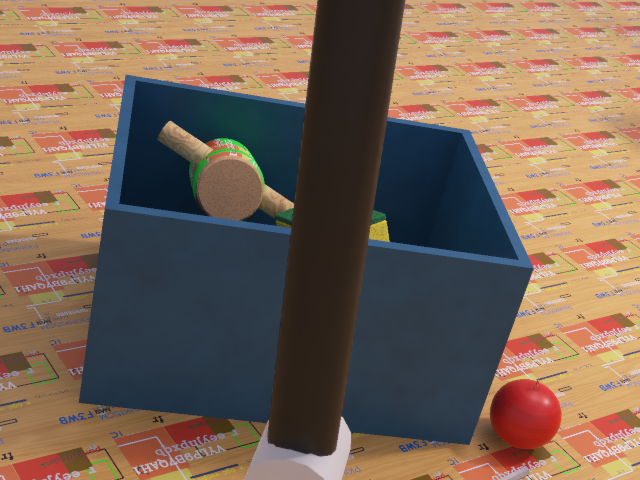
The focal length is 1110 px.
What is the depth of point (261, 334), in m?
1.060
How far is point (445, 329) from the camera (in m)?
1.076
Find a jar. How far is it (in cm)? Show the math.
Position in the image: (227, 181)
Endpoints: (194, 196), (256, 165)
Apparent size = sqrt((256 - 194)**2 + (196 - 165)**2) = 69 px
Physical size ~ 7.2 cm
Distance = focal length * physical size / apparent size = 1110 * 7.2 / 69 = 115.8 cm
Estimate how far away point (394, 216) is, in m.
1.342
